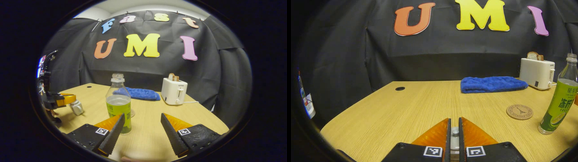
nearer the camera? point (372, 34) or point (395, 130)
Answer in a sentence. Point (395, 130) is closest.
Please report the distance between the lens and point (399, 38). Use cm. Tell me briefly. Roughly 60.6 centimetres from the viewpoint.
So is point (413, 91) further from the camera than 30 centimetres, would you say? Yes.
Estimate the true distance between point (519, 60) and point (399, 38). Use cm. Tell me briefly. Around 78.3 centimetres, point to point.
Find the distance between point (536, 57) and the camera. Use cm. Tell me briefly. About 30.8 centimetres.
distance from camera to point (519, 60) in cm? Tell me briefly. Roughly 45.8 centimetres.
